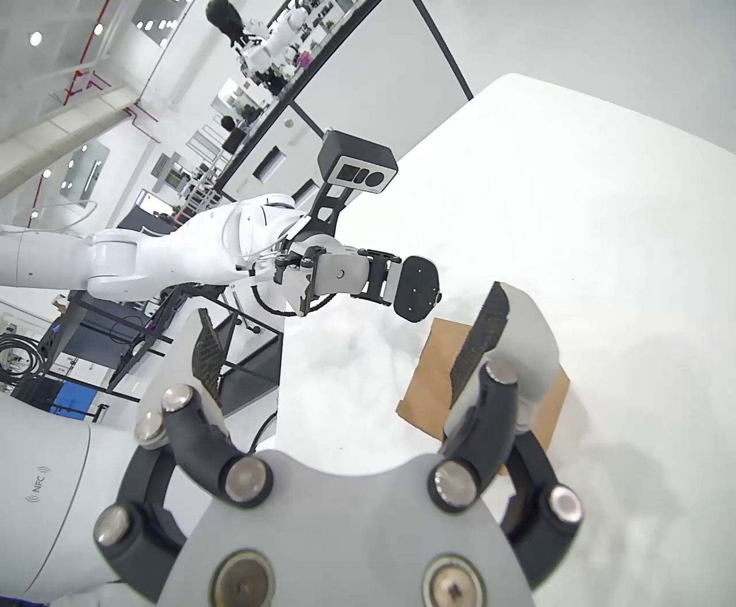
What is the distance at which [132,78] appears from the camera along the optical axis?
14.727 feet

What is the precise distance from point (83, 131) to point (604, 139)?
21.218 ft

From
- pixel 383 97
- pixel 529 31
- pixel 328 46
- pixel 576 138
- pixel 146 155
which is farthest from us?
pixel 146 155

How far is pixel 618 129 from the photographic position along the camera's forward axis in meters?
0.283

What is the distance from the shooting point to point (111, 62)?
4.251 m

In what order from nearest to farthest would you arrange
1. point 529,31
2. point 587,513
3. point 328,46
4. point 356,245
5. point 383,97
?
point 587,513
point 356,245
point 328,46
point 383,97
point 529,31

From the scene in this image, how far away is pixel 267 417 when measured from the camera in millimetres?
1611

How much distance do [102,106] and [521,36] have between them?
6.228 m

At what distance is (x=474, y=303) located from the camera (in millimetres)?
300

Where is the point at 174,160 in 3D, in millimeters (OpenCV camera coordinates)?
(-3450, -2401, 5021)

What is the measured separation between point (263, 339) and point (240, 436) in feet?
2.112

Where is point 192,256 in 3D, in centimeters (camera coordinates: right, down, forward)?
(-24.0, -4.8, 39.4)

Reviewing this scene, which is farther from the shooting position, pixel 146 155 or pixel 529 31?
pixel 146 155

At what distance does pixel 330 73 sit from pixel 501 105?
16.33 inches

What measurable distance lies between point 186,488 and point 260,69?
1.888 meters

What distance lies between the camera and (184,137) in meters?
5.069

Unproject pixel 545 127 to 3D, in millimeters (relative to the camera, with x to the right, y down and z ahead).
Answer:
(255, -220, 357)

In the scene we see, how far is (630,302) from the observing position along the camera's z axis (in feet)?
0.673

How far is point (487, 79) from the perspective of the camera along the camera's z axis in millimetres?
1730

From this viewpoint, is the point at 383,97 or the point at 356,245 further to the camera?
the point at 383,97

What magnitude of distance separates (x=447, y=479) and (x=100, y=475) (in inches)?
18.28

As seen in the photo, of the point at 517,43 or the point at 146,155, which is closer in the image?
the point at 517,43

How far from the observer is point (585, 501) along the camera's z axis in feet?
0.546
